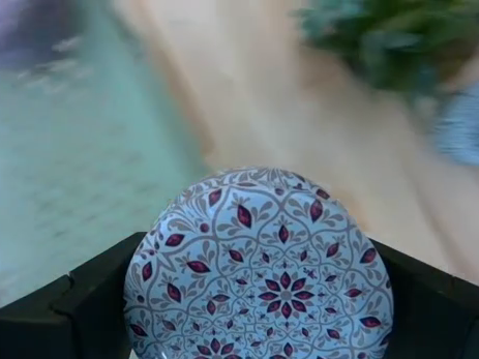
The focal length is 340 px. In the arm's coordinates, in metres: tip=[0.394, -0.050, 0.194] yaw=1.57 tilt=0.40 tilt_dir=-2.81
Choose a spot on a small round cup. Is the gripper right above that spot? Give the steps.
Small round cup: pixel (260, 274)
Going straight down, the gripper lands at: (250, 248)
Gap right in the picture ≈ 0.004 m
Gap up in the picture ≈ 0.000 m
Picture right, in the arm's axes = (cos(yaw), sin(yaw)) = (cos(1.57), sin(1.57)) = (0.001, 1.000)
Picture up, in the arm's axes = (-sin(yaw), cos(yaw)) = (-1.000, 0.001)
Move = gap right × picture right + gap up × picture up = 0.004 × (0.001, 1.000) + 0.000 × (-1.000, 0.001) = (0.000, 0.004) m
Goal = tip + move = (0.394, -0.050) + (0.000, 0.004) = (0.394, -0.046) m
Length of the move = √(0.000² + 0.004²) = 0.004 m
Lined up (within 0.02 m)? 0.004 < 0.02, so yes
